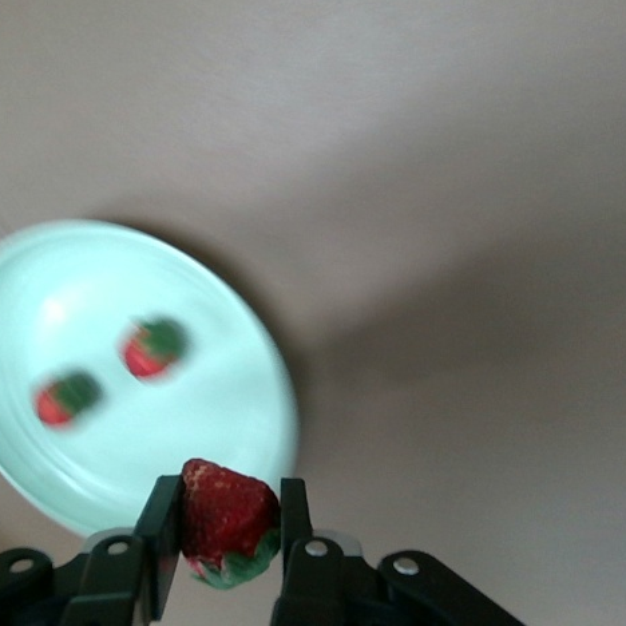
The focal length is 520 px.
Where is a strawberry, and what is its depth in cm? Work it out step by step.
Location: (229, 511)
Edges: (230, 470), (230, 586)
Size in the image = 586 − 470 = 116 px
Actual size ≈ 3.1 cm
Depth = focal length × actual size ÷ size in the image = 520 × 3.1 ÷ 116 = 13.9 cm
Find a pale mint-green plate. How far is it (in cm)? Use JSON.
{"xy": [48, 305], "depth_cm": 29.0}
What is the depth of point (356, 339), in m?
0.262
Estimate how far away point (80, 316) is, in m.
0.288
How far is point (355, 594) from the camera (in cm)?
10.8
